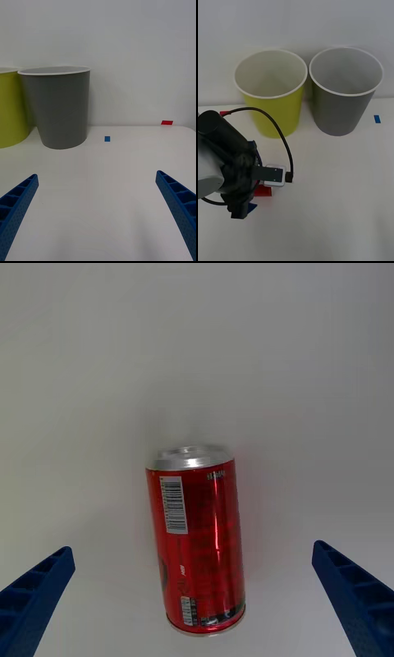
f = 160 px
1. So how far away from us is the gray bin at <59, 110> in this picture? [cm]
44.5 cm.
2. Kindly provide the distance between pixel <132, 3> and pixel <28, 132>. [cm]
54.9 cm.
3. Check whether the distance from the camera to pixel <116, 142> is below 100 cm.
Yes.
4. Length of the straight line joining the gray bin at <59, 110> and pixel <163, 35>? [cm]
38.3 cm.
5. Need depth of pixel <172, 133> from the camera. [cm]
55.8 cm.
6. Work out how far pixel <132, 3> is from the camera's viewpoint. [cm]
44.8 cm.
